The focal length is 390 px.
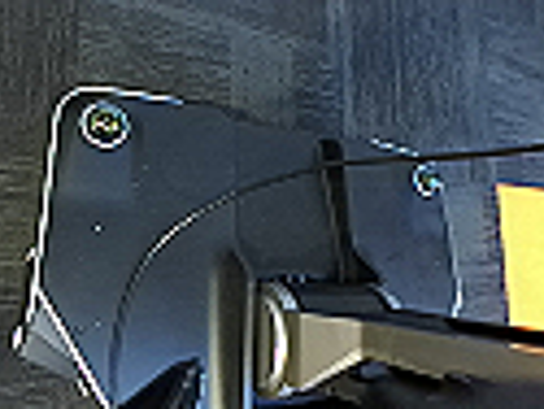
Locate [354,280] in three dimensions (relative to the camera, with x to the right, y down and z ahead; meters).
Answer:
(0.121, 0.113, 0.581)

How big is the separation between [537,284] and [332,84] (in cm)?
91.7

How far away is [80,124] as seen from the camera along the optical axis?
1.421ft

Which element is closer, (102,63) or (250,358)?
(250,358)

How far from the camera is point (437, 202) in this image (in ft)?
2.363

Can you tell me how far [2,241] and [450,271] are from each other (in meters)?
0.755

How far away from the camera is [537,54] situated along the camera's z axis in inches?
59.90

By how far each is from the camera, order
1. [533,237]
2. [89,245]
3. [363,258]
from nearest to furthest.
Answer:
[89,245]
[363,258]
[533,237]

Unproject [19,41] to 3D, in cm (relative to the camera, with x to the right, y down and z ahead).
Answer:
(-43.9, -28.4, 65.6)

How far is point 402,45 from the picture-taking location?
1.160 meters

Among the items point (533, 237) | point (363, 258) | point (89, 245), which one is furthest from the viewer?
point (533, 237)

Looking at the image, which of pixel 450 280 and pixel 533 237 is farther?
pixel 533 237

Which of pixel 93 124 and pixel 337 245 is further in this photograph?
pixel 337 245

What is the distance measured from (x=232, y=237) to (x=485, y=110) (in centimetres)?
115.9

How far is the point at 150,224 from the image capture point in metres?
0.448

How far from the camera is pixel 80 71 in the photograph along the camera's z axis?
701 millimetres

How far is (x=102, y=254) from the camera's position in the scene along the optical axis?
1.350 feet

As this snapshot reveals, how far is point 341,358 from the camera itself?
34.6 centimetres

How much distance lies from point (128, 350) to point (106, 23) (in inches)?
24.67

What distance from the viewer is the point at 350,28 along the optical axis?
106.8 cm

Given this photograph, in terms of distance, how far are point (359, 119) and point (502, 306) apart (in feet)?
2.391

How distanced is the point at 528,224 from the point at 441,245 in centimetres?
79.7

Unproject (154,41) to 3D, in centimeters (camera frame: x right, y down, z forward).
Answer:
(-23.8, -33.0, 78.3)
